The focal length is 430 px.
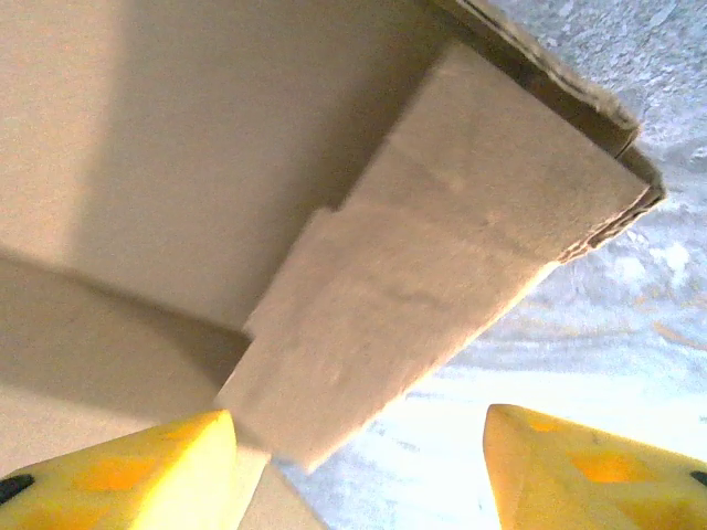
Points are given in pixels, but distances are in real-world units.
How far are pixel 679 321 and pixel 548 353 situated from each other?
4.5 centimetres

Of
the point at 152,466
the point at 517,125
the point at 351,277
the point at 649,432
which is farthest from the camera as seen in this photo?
the point at 649,432

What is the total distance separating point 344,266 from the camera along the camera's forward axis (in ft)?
0.396

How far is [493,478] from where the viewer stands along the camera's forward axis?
0.091m

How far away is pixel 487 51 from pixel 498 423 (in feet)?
0.329

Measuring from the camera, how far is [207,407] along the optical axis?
0.599ft

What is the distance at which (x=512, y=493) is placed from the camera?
0.080 meters

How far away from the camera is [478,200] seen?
4.00 inches

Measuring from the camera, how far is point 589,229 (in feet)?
0.315

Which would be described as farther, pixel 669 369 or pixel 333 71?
pixel 669 369

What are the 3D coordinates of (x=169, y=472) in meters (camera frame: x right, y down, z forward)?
(-0.029, 0.032, 0.066)

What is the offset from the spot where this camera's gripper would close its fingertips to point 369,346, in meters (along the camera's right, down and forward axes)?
(0.003, -0.011, 0.037)

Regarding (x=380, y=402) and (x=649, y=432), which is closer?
(x=380, y=402)

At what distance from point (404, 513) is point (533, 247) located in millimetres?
221

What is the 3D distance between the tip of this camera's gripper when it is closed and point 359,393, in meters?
0.048

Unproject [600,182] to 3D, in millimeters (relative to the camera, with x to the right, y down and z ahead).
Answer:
(52, -18, 91)

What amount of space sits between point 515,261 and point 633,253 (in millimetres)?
65

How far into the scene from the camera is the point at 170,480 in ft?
0.214

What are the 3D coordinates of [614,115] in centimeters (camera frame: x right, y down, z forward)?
(7.5, -4.3, 12.3)

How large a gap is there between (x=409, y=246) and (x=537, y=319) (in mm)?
81

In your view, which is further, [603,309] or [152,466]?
[603,309]

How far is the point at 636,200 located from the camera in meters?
0.090

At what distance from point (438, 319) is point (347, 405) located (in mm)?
49

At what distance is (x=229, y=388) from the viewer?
160 mm

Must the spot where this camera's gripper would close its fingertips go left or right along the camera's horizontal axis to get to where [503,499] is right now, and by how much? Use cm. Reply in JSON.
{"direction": "right", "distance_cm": 2.8}

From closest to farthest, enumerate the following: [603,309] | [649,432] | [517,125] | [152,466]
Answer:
[152,466] < [517,125] < [603,309] < [649,432]

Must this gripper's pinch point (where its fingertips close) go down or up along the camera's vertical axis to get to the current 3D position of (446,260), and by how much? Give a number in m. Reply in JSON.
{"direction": "up", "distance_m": 0.037}
